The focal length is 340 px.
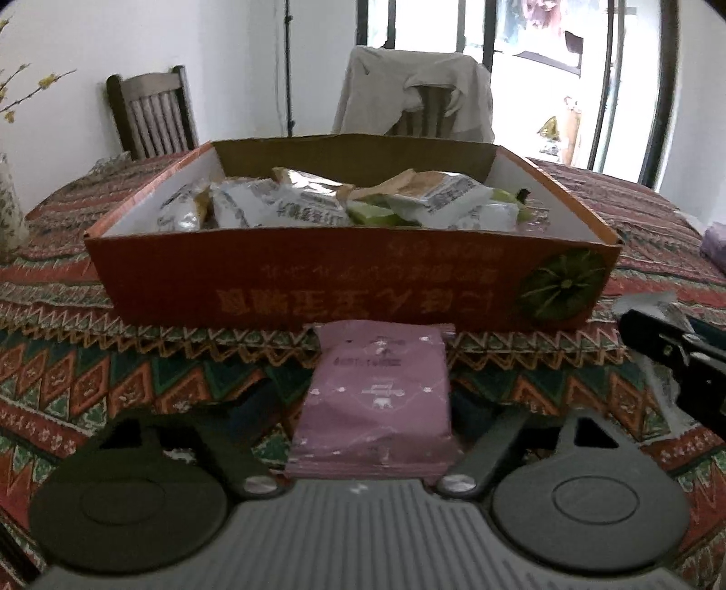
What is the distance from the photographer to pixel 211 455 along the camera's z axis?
67 millimetres

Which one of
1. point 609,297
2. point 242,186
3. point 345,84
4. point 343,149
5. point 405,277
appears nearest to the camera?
point 405,277

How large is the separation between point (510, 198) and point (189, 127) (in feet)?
3.699

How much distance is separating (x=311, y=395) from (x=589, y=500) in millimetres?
115

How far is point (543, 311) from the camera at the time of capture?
0.619 ft

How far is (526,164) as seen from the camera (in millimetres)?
277

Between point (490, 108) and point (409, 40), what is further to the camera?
point (409, 40)

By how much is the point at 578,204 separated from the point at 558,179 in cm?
38.0

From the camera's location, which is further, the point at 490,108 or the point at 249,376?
the point at 490,108

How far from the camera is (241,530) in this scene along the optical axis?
4.5 cm

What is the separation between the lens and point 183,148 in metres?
0.947

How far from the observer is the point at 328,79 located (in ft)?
5.080

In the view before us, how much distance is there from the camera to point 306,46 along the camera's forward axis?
4.640ft

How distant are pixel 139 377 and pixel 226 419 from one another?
0.386 feet

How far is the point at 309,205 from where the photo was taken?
198mm

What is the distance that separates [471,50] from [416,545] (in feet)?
7.275

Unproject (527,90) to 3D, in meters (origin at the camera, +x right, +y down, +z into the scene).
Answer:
(1.765, -2.237, 2.744)

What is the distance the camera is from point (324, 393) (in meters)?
0.140

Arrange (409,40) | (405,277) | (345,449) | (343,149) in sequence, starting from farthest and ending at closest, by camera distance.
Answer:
1. (409,40)
2. (343,149)
3. (405,277)
4. (345,449)

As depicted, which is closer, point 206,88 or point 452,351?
point 452,351

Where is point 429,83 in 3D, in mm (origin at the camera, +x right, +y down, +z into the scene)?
(231, -729, 941)

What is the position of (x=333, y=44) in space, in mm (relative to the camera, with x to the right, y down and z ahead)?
(-146, -1387, 1436)

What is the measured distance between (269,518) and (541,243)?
168 millimetres
